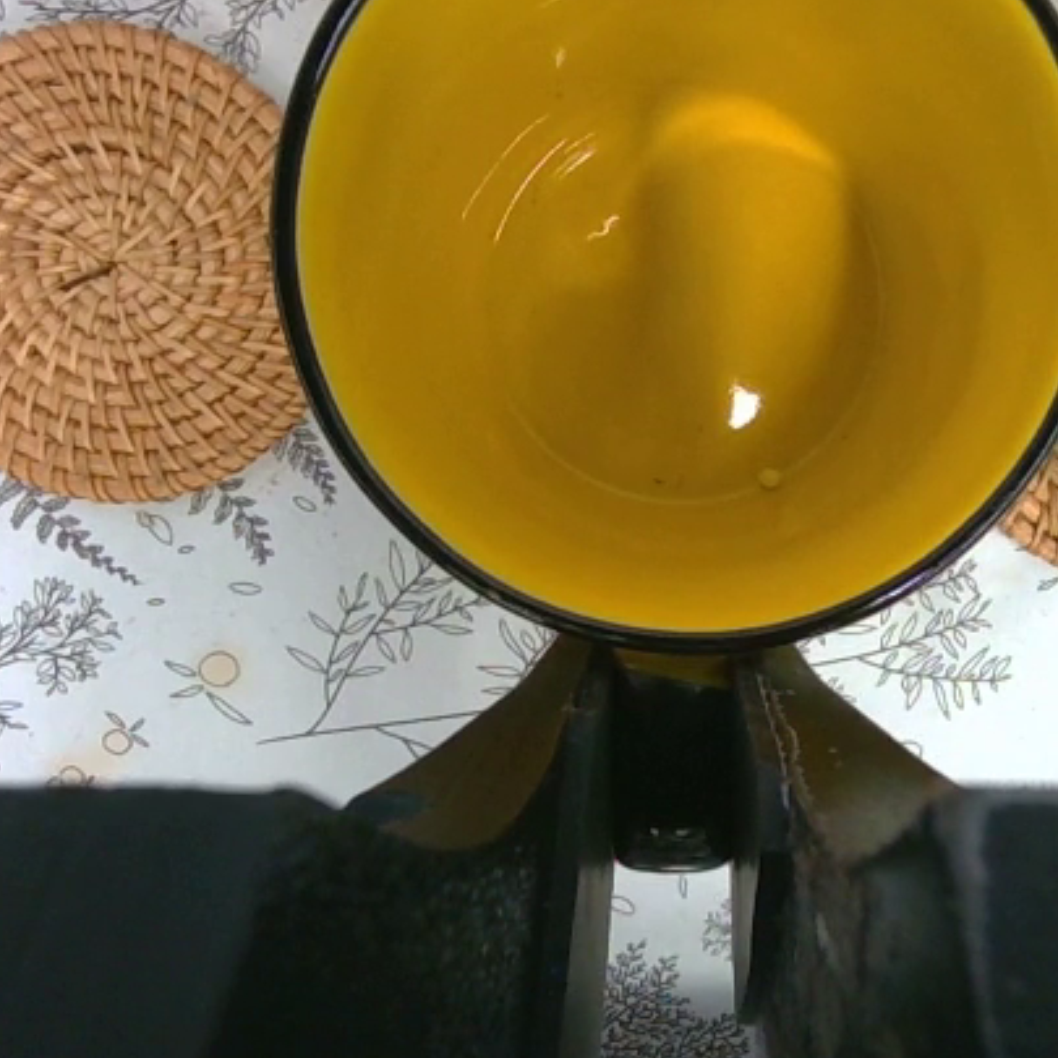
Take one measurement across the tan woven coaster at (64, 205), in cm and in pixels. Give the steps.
Real size ≈ 9.6 cm
Opposite edges: (54, 27), (93, 498)
Size in pixels = √((93 - 54)² + (498 - 27)²) = 473 px
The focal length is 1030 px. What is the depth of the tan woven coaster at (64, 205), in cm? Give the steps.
Distance from the camera = focal length × real size / size in pixels = 1030 × 9.6 / 473 = 20.9 cm
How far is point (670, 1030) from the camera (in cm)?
23.6
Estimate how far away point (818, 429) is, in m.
0.14
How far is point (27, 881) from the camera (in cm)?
3.2
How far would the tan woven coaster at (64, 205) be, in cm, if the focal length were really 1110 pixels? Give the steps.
Distance from the camera = focal length × real size / size in pixels = 1110 × 9.6 / 473 = 22.5 cm
